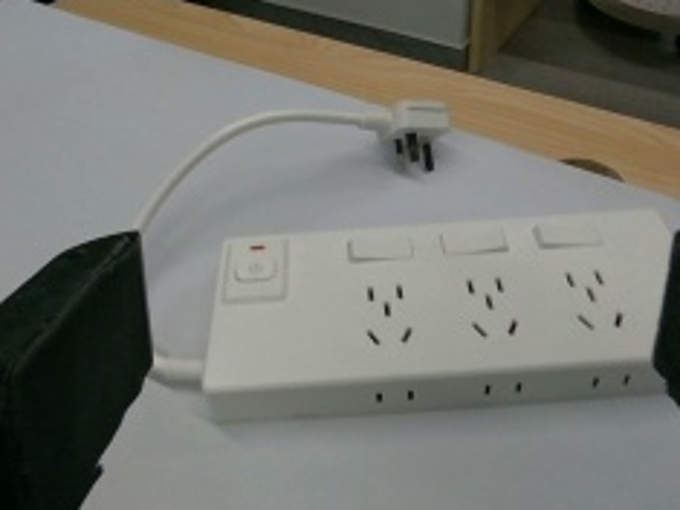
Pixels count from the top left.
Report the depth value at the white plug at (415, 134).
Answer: about 14.2 inches
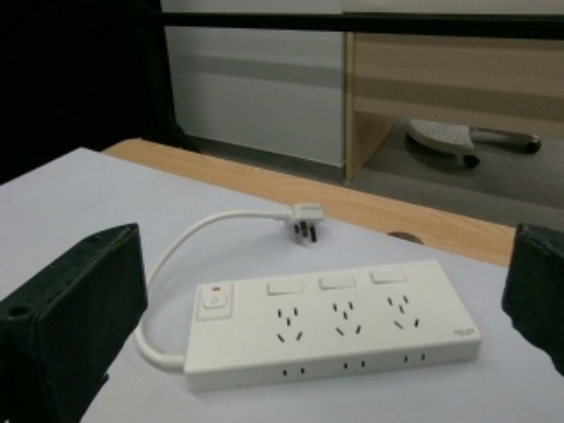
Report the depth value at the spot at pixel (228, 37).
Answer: about 64.6 inches
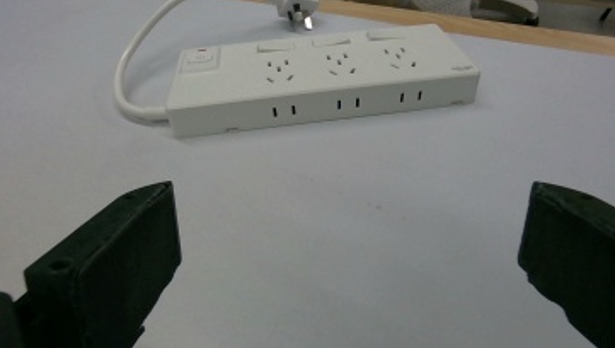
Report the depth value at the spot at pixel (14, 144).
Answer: about 10.2 inches
